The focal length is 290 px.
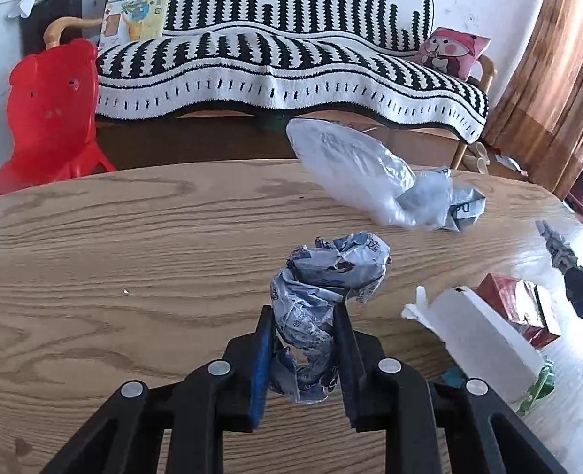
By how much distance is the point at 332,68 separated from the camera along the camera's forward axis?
75.2 cm

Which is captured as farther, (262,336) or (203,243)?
(203,243)

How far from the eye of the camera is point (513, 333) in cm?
14.4

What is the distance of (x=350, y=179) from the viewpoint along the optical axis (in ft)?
0.811

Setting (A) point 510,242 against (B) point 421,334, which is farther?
(A) point 510,242

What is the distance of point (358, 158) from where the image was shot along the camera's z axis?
0.235 metres

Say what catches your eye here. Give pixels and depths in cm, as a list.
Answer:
- crumpled blue-and-white wrapper (328, 284): 11.9 cm
- wooden table (88, 266): 19.2 cm
- red box (516, 308): 18.6 cm
- sofa (281, 59): 71.9 cm

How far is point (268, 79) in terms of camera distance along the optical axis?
2.365 ft

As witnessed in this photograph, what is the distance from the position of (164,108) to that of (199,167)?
22.81 inches

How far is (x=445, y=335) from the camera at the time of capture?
0.535 feet

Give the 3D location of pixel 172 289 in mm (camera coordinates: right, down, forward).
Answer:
(-86, 37, 194)

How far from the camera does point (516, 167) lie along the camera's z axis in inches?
65.86

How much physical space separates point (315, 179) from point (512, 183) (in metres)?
0.407

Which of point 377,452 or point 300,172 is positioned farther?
point 300,172

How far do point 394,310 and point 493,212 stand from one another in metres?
0.255

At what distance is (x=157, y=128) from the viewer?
0.812m

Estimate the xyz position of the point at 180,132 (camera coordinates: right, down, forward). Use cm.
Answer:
(-36.9, -34.4, 86.0)

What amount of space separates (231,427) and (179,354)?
0.378 feet
